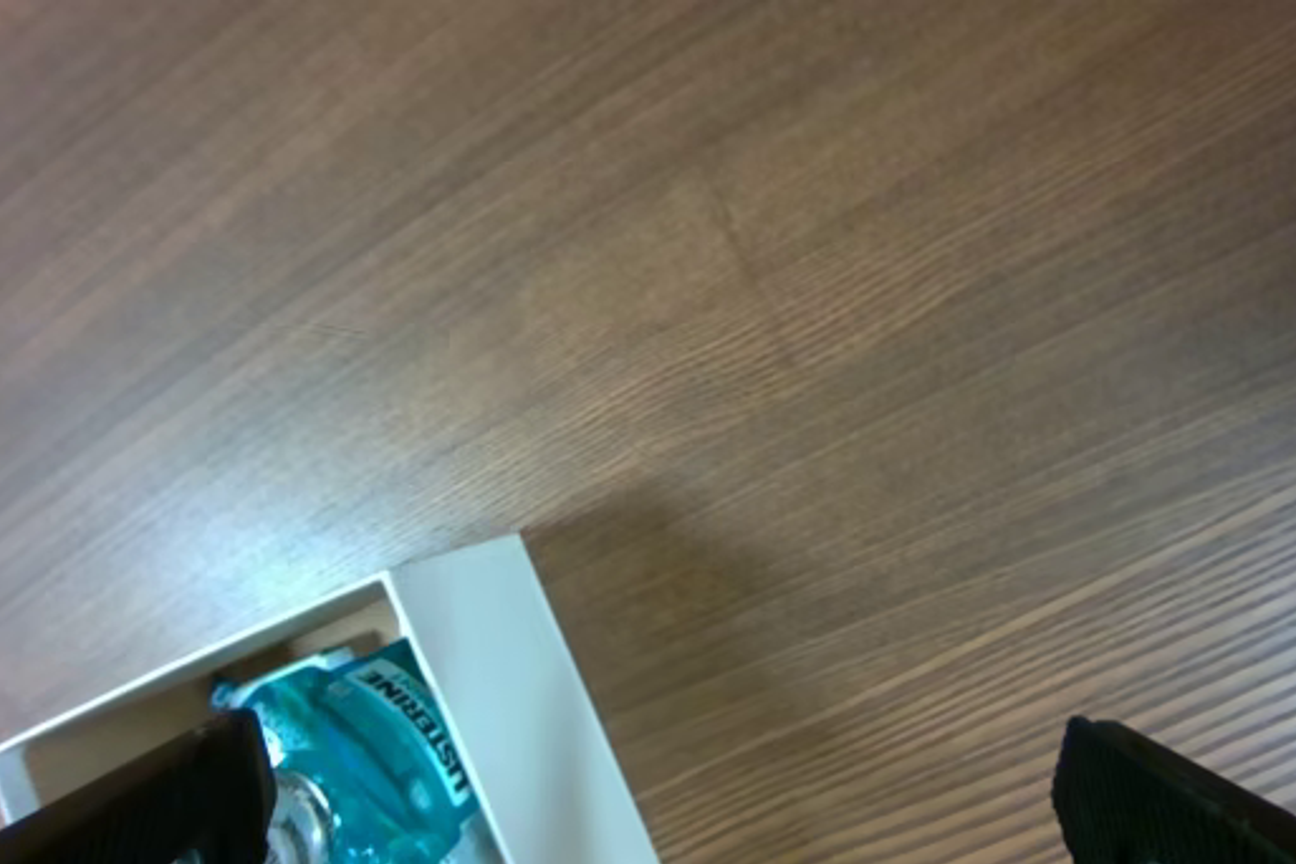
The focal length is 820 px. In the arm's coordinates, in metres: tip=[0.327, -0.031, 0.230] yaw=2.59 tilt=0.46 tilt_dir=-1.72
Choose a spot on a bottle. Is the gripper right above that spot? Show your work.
Bottle: pixel (365, 744)
Going straight down, the gripper lands at: (802, 534)
Offset right in the picture ≈ -0.121 m
Offset up in the picture ≈ -0.053 m
Picture right, in the arm's axes = (cos(yaw), sin(yaw)) = (cos(2.59), sin(2.59)) = (-0.852, 0.524)
Picture up, in the arm's axes = (-sin(yaw), cos(yaw)) = (-0.524, -0.852)
Move = offset right × picture right + offset up × picture up = -0.121 × (-0.852, 0.524) + (-0.053) × (-0.524, -0.852) = (0.131, -0.018) m
Target = tip + move = (0.327, -0.031) + (0.131, -0.018) = (0.458, -0.049) m
Length of the move = √(0.131² + (-0.018)²) = 0.132 m
Lined up (within 0.02 m)? 0.132 ≥ 0.02, so no
